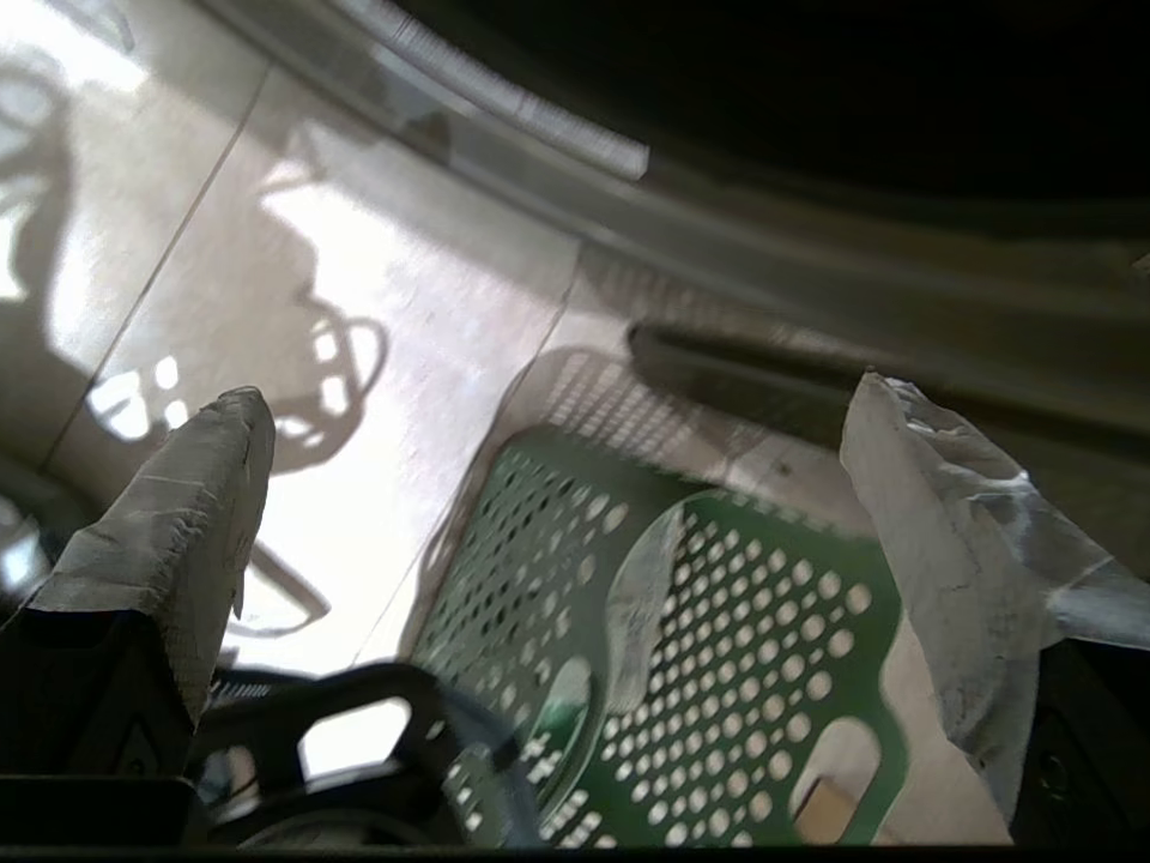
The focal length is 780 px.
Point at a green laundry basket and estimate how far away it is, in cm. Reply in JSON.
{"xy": [672, 771], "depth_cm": 74.3}
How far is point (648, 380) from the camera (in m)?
0.828
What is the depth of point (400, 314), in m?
0.732
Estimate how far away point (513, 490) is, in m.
0.709
